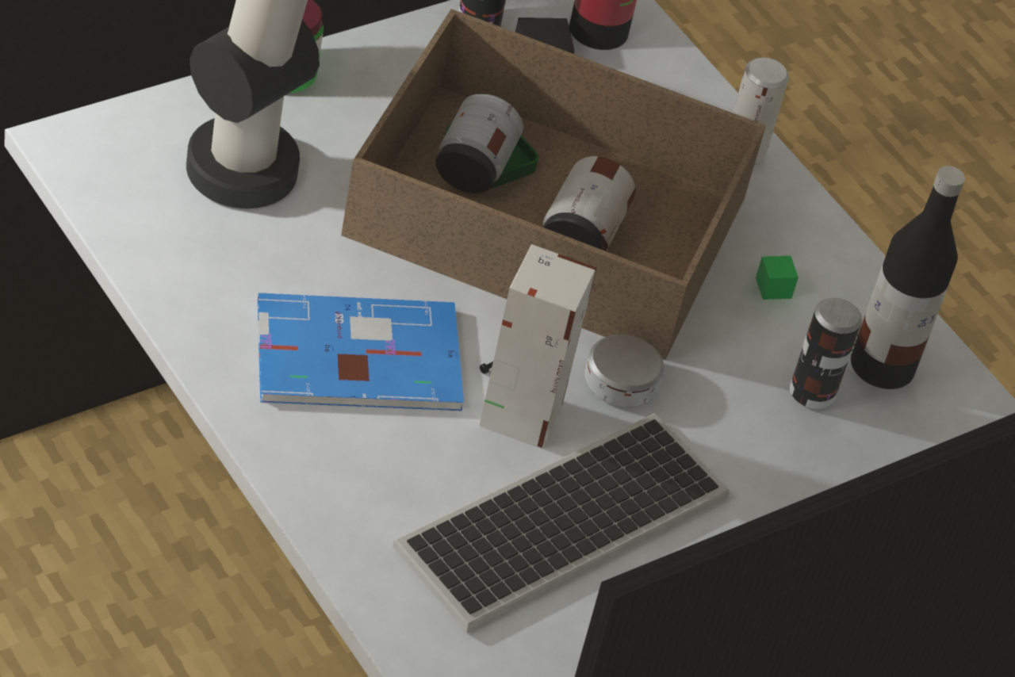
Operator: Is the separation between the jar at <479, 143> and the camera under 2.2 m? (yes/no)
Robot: no
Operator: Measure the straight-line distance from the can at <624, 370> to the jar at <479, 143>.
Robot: It's about 0.33 m.
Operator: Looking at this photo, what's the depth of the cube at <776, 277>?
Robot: Maybe 3.38 m.
